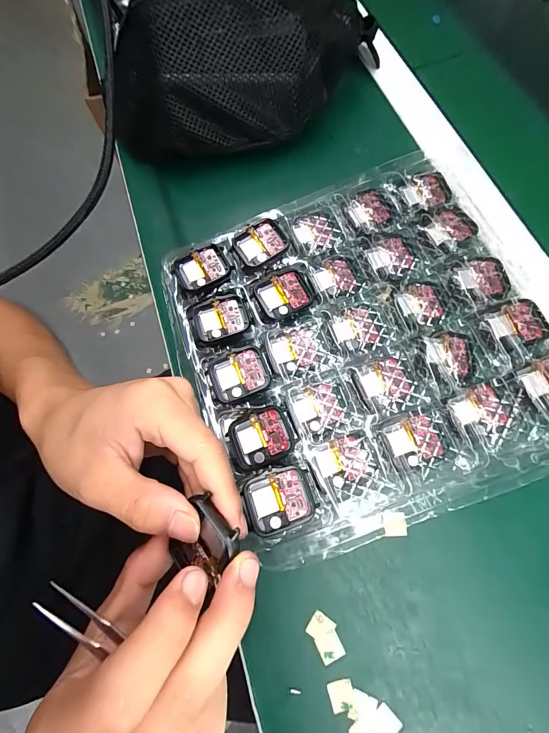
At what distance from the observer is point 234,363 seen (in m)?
0.251

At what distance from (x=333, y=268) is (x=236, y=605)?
243mm

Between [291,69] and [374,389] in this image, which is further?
[291,69]

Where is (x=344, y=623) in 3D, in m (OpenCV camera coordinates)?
(0.047, 0.171, 0.218)

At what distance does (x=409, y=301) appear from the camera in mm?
264

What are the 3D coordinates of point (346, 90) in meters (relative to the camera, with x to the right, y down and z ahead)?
(0.075, -0.288, 0.341)

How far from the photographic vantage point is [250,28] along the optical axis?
10.81 inches

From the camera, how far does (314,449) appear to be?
0.752 feet

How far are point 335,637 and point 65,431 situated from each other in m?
0.214

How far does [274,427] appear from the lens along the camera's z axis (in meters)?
0.234

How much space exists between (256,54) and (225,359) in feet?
0.867

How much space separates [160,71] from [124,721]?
401 millimetres

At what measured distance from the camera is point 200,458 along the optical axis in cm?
15.9

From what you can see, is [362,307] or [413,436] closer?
[413,436]

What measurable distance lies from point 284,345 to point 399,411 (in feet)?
0.331

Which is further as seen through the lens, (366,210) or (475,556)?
(366,210)

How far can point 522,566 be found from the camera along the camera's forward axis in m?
0.220

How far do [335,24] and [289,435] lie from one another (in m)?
0.381

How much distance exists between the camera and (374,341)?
25.6 cm

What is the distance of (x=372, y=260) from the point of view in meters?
0.279

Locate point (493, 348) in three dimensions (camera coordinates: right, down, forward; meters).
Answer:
(0.164, -0.013, 0.246)
